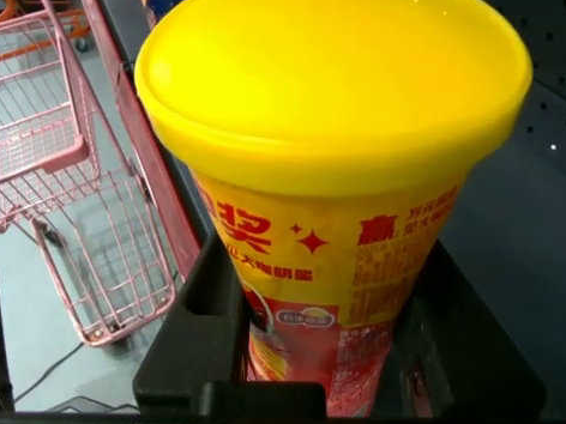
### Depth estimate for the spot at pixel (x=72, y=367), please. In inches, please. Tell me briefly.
Seen from the camera, the spot at pixel (x=72, y=367) lies at a depth of 48.3 inches.

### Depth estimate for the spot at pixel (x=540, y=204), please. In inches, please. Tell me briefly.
Seen from the camera, the spot at pixel (x=540, y=204) lies at a depth of 12.3 inches.

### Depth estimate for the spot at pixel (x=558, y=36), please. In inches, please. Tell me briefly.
Seen from the camera, the spot at pixel (x=558, y=36) lies at a depth of 11.2 inches.

